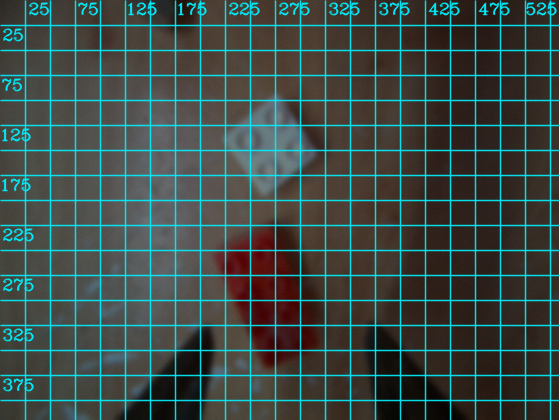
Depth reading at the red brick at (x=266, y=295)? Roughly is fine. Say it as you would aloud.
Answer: twelve centimetres
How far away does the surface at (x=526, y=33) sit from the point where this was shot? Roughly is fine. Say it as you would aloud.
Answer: twelve centimetres
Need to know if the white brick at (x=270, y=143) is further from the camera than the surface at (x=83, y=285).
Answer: no
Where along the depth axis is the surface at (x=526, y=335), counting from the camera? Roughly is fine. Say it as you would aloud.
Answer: fourteen centimetres
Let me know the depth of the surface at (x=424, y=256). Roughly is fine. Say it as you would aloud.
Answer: thirteen centimetres
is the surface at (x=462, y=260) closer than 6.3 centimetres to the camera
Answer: no
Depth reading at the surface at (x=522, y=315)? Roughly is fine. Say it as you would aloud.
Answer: fourteen centimetres
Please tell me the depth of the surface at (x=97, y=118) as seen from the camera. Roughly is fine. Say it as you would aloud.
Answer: thirteen centimetres
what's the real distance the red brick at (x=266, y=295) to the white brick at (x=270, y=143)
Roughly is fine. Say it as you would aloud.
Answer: seven centimetres
